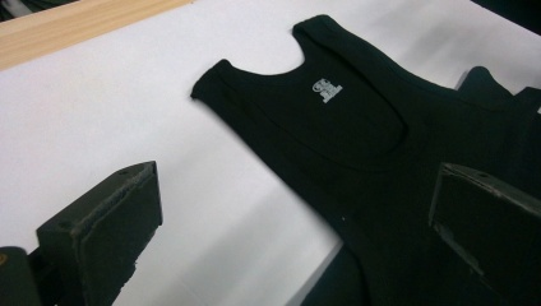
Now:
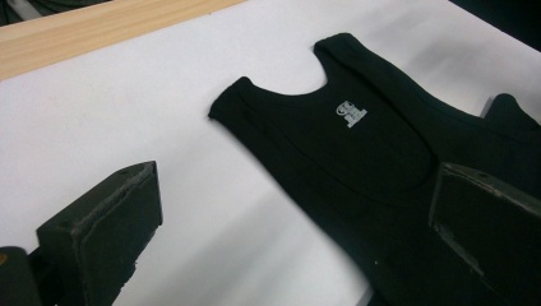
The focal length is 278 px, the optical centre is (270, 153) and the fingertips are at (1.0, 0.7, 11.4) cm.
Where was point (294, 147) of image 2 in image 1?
[272, 122]
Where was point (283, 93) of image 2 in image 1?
[262, 74]
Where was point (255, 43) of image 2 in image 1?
[236, 28]
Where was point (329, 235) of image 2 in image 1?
[306, 200]
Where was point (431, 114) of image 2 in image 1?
[405, 87]
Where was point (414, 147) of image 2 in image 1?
[386, 118]
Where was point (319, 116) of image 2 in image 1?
[296, 93]
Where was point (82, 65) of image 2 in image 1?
[73, 55]
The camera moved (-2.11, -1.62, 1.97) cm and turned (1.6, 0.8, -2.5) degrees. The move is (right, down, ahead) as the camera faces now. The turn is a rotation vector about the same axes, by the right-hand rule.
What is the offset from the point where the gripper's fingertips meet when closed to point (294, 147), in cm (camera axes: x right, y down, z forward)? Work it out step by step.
In image 1: (272, 122)
Lens distortion: small
Without the rotation = (272, 122) rotated by (-1.6, -0.8, 2.5) degrees = (269, 130)
Disparity in x = 269 - 294 = -25 px
Pixels from centre = 269 - 270 = -1 px
Depth = (focal length * move right - pixels from centre * move ahead) / disparity = (278 * (-2.11) - (-1) * 1.97) / (-25) = (-586.58 - (-1.97)) / (-25) = -584.61 / (-25) = 23.4 cm
Right of the camera = (x - centre x) * depth / focal length = (294 - 270) * 23.4 / 278 = 2.0 cm
Down from the camera = (y - centre y) * depth / focal length = (147 - 153) * 23.4 / 278 = -0.5 cm
Offset = (right, down, depth) - fingertips = (2.0, -0.5, 23.4) - (1.0, 0.7, 11.4) = (1.0, -1.2, 12.0) cm
Is that point where the fingertips would close? no
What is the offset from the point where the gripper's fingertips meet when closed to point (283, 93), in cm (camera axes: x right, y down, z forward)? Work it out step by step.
In image 1: (262, 74)
Lens distortion: small
Without the rotation = (262, 74) rotated by (-1.6, -0.8, 2.5) degrees = (261, 82)
Disparity in x = 261 - 283 = -22 px
Pixels from centre = 261 - 270 = -9 px
Depth = (focal length * move right - pixels from centre * move ahead) / disparity = (278 * (-2.11) - (-9) * 1.97) / (-22) = (-586.58 - (-17.73)) / (-22) = -568.85 / (-22) = 25.9 cm
Right of the camera = (x - centre x) * depth / focal length = (283 - 270) * 25.9 / 278 = 1.2 cm
Down from the camera = (y - centre y) * depth / focal length = (93 - 153) * 25.9 / 278 = -5.6 cm
Offset = (right, down, depth) - fingertips = (1.2, -5.6, 25.9) - (1.0, 0.7, 11.4) = (0.2, -6.3, 14.5) cm
Is that point where the fingertips would close? no
